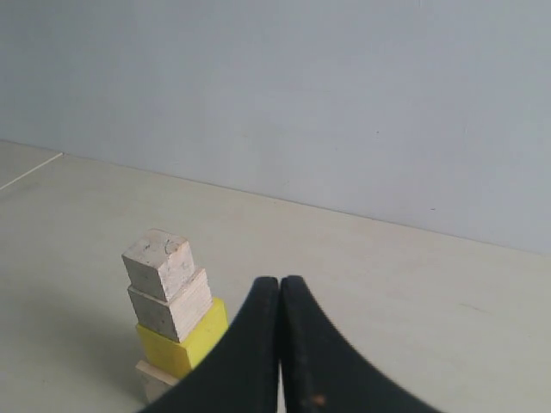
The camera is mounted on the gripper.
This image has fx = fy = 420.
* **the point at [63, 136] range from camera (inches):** 40.0
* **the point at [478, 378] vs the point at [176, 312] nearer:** point at [176, 312]
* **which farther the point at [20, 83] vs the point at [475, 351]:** point at [20, 83]
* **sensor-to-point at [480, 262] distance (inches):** 24.7
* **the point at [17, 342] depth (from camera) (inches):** 22.3
